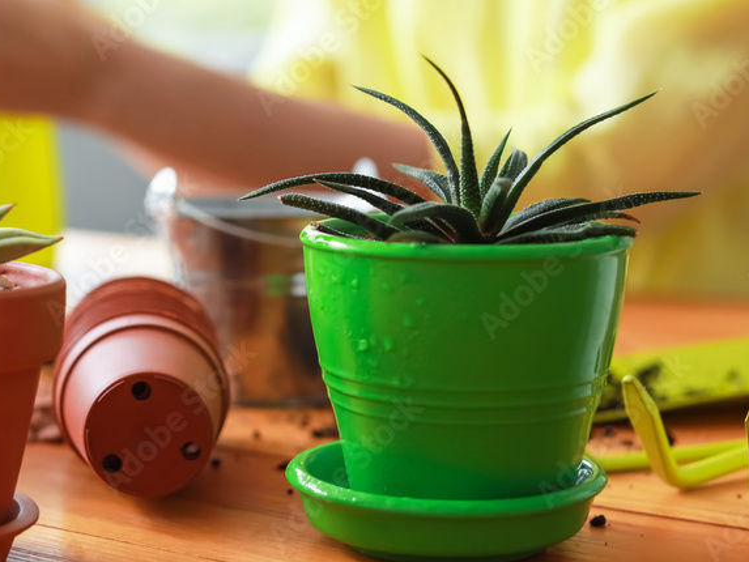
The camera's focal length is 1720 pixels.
> Quick check: how far is the green plastic flower pot at pixel (464,360) from the green plastic saucer at pixel (437,518), in millimeters? Leave out the unit.
51
> Checking: how far is the green plastic flower pot at pixel (464,360) from my camera right now, in millimeters? Leave out the unit.
544
> What is the depth value of the green plastic saucer at pixel (437,518), in millimeters? Leave out the unit.
547
